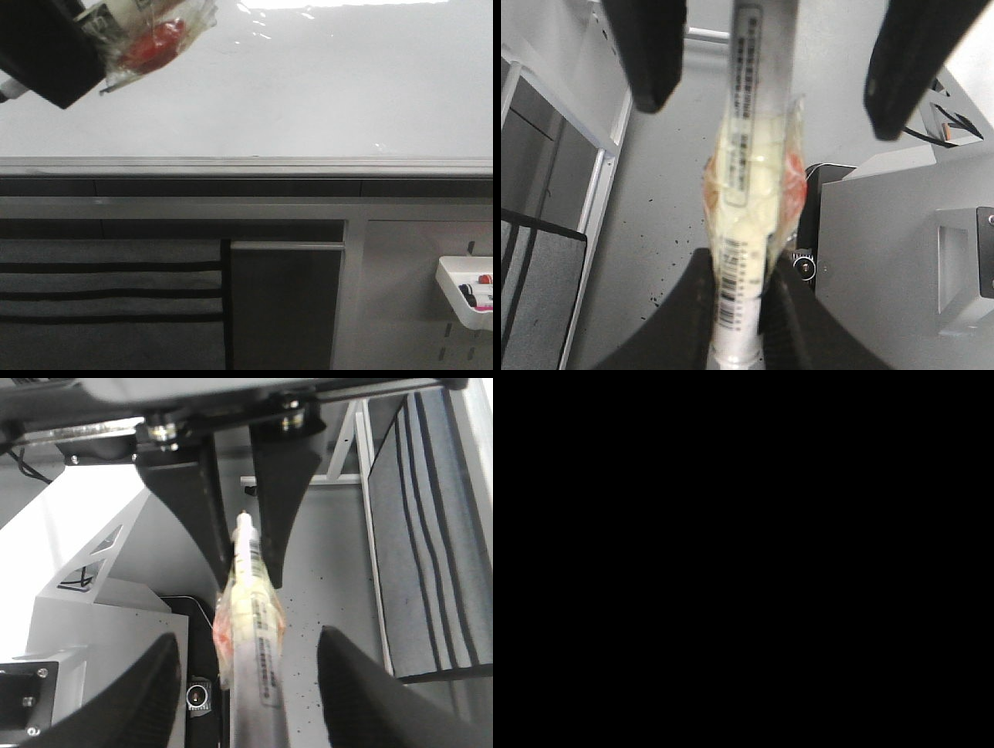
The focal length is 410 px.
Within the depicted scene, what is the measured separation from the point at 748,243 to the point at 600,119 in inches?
22.44

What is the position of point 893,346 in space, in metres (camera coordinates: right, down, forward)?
(0.197, 0.218, 0.578)

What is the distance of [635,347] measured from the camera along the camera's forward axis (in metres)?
0.071

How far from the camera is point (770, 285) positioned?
0.328 ft

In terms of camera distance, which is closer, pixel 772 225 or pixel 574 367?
pixel 772 225

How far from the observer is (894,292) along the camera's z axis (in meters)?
0.586

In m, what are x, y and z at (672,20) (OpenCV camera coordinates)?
(-0.015, -0.034, 0.083)

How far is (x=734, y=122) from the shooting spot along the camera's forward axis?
8.8 cm

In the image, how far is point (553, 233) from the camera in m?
0.495

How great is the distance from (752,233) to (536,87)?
0.420 metres

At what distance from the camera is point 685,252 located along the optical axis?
41.40 inches

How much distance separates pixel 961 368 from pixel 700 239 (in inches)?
27.59

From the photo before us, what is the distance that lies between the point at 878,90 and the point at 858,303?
66.0 cm

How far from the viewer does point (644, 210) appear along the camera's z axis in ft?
3.520

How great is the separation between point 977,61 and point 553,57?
1.451 ft

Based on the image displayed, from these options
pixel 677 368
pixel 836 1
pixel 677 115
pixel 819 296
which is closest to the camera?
pixel 677 368

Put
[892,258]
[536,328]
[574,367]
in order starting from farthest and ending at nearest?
[574,367] > [892,258] > [536,328]

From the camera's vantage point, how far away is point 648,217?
3.505 feet

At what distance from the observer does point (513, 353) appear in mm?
447

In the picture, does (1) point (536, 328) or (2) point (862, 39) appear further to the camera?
(2) point (862, 39)

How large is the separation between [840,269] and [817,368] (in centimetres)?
73.1

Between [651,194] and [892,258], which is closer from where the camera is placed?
[892,258]

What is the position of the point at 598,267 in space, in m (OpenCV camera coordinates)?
(-0.367, 0.202, 1.029)
